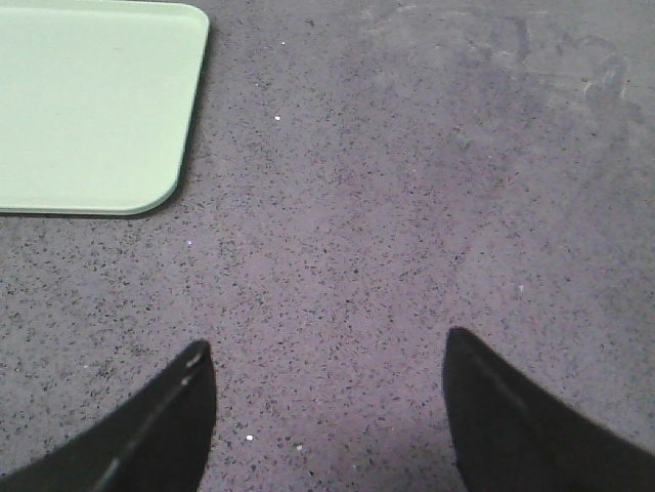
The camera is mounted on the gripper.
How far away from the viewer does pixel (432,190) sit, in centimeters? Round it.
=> 40 centimeters.
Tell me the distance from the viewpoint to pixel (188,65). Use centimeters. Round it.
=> 47 centimeters, roughly.
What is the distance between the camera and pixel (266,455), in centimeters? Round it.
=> Its depth is about 27 centimeters.
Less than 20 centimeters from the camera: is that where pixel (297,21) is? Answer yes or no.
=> No.
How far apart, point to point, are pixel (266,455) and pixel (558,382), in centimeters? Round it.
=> The distance is about 18 centimeters.
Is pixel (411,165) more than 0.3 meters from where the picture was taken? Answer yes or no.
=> Yes.
